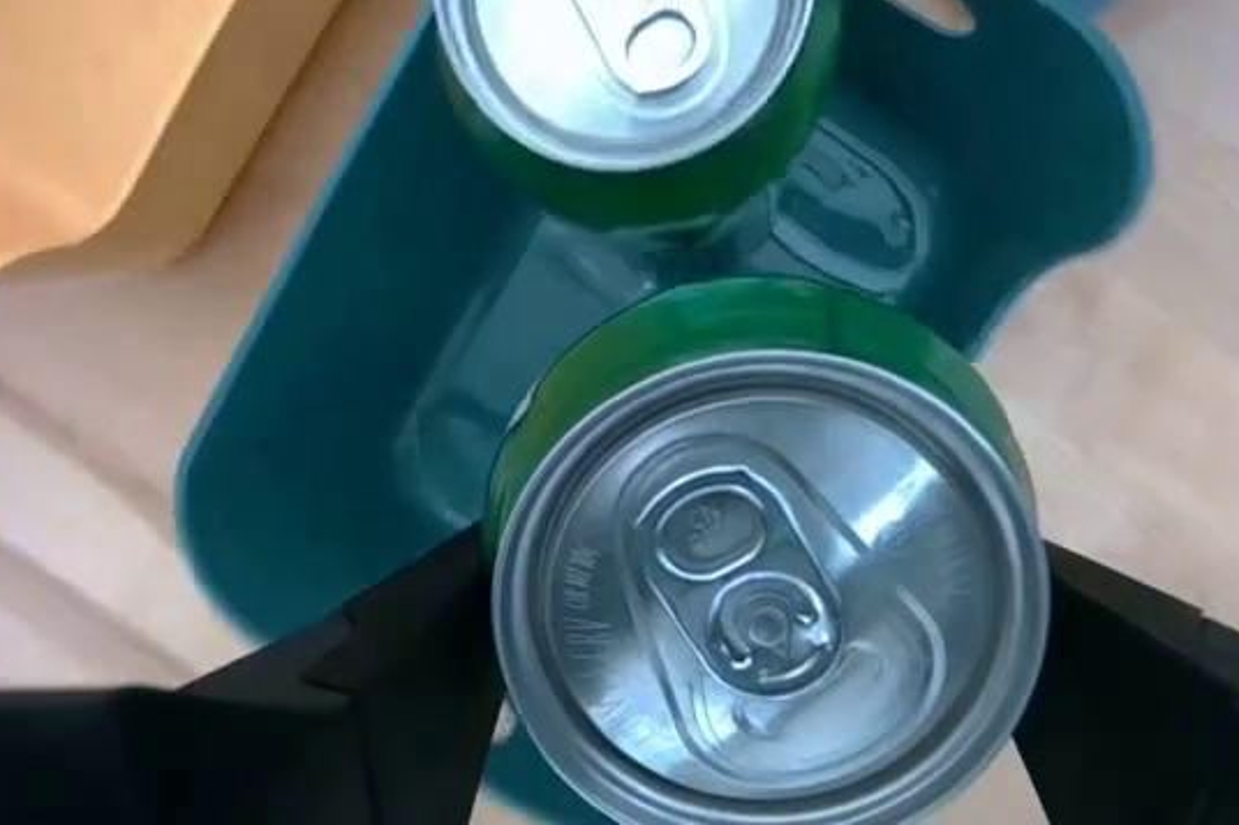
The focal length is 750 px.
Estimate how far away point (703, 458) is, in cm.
7.9
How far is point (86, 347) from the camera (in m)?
0.247
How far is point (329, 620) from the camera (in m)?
0.072
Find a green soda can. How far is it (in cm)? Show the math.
Position in the image: (770, 613)
Edges: (493, 551), (1043, 551)
Apparent size = 1043 - 493 = 550 px
True size ~ 5.8 cm
Depth = focal length * true size / apparent size = 750 * 5.8 / 550 = 7.9 cm
